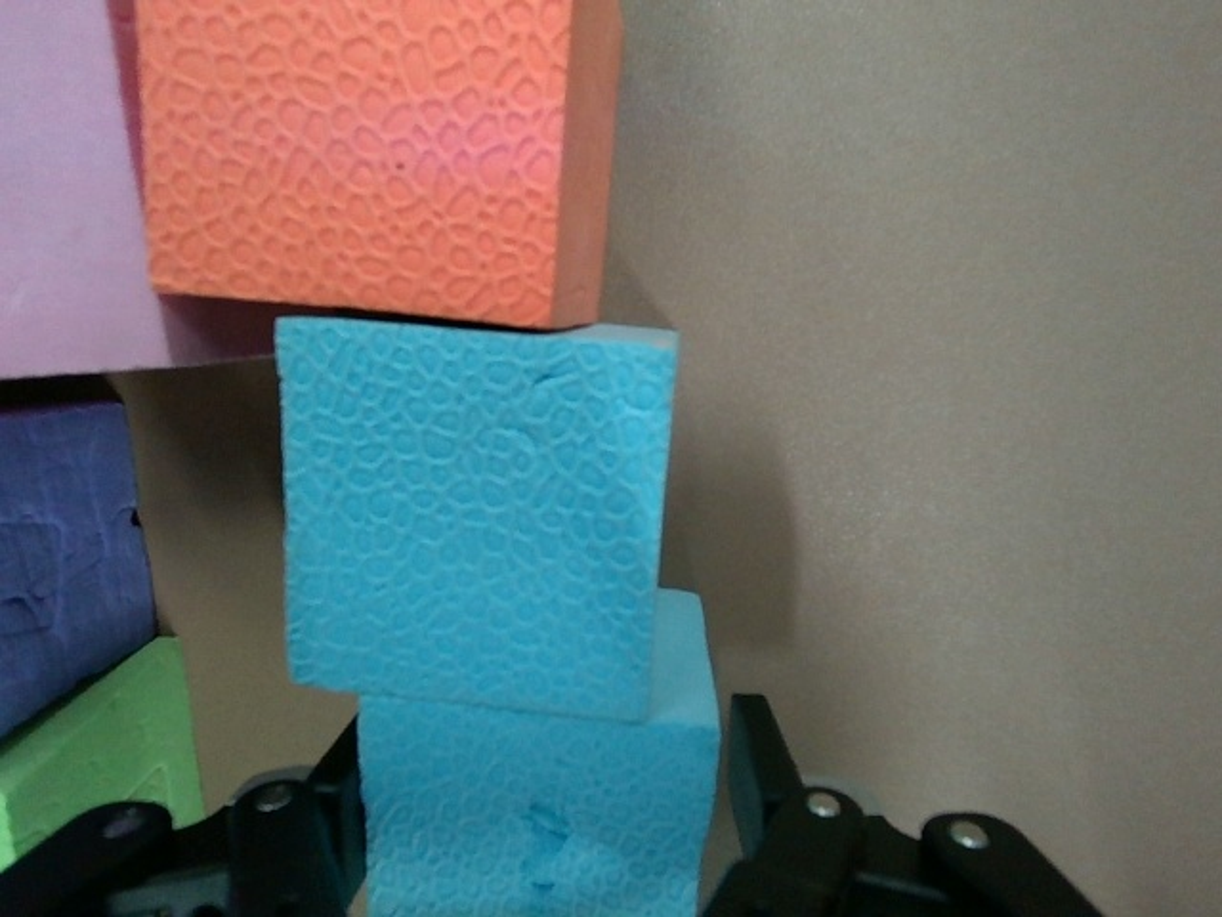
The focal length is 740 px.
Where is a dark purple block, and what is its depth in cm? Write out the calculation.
Pixel: (60, 554)
Endpoints: (79, 400), (79, 684)
Apparent size = 684 − 400 = 284 px
Physical size ≈ 6.2 cm
Distance from the camera = focal length × physical size / apparent size = 740 × 6.2 / 284 = 16.2 cm
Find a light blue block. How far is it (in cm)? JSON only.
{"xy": [545, 812], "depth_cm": 12.3}
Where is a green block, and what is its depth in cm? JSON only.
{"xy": [96, 765], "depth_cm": 15.7}
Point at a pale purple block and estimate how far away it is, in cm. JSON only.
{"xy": [60, 190], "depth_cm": 10.6}
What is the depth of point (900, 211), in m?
0.153
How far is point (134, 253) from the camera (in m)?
0.107
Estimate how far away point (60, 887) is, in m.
0.091
